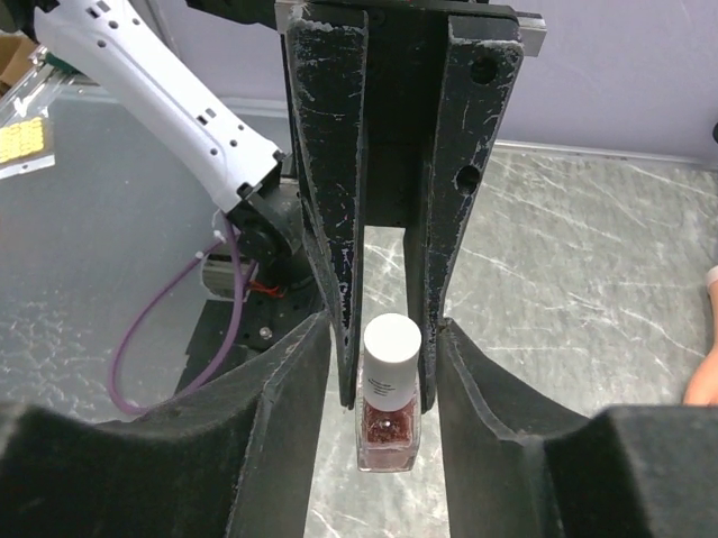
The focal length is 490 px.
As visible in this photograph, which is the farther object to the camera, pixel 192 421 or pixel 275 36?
pixel 275 36

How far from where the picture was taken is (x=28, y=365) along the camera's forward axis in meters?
0.521

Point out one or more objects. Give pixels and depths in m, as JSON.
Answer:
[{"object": "white cap", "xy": [391, 356], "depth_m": 0.131}]

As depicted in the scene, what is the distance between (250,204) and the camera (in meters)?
0.410

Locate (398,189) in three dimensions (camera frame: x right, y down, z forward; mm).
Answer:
(15, -30, 181)

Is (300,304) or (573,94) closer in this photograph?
(300,304)

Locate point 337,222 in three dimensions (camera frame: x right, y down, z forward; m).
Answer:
(-0.006, -0.014, 0.154)

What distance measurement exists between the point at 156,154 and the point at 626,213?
619mm

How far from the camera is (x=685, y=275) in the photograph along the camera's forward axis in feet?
1.673

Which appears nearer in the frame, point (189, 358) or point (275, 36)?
point (189, 358)

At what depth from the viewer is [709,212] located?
1.821ft

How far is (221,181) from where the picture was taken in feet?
1.364

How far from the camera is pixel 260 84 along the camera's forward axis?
28.50 inches

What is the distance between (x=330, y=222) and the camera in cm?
15.4

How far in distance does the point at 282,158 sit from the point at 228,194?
0.186ft

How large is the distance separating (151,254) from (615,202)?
561 mm

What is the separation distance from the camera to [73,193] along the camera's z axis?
0.658 metres

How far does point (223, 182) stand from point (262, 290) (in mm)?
144
